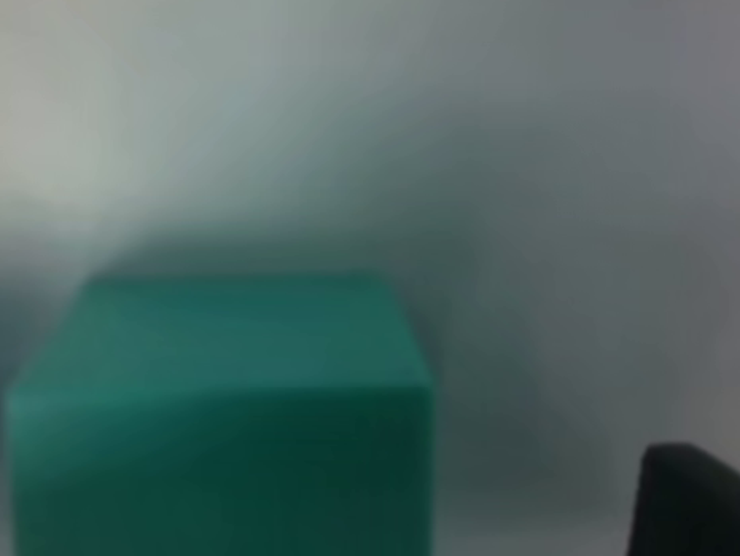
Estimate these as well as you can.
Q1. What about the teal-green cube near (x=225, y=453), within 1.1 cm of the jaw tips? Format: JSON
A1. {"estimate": false}

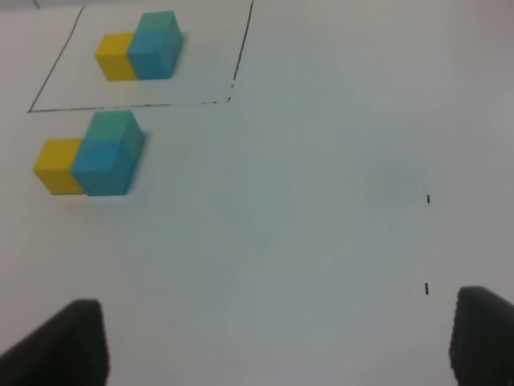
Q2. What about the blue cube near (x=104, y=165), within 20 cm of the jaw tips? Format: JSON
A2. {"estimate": false}

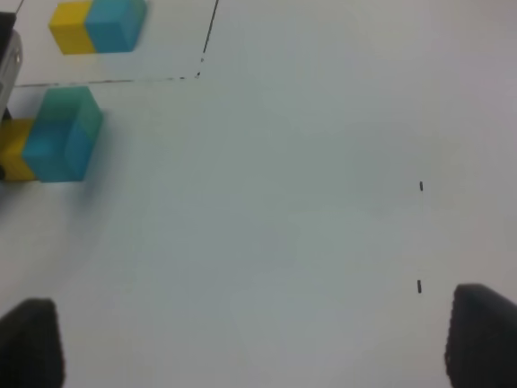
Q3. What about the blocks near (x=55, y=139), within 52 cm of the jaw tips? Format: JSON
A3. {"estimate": true}

